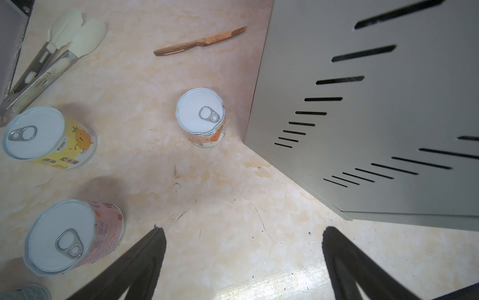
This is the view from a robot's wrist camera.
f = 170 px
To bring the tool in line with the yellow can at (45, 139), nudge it left.
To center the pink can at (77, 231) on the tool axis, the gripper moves 19.3 cm to the left and 8.8 cm down.
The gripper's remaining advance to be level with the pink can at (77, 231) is 7.4 cm.
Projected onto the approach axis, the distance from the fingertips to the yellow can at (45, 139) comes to 14.8 cm.
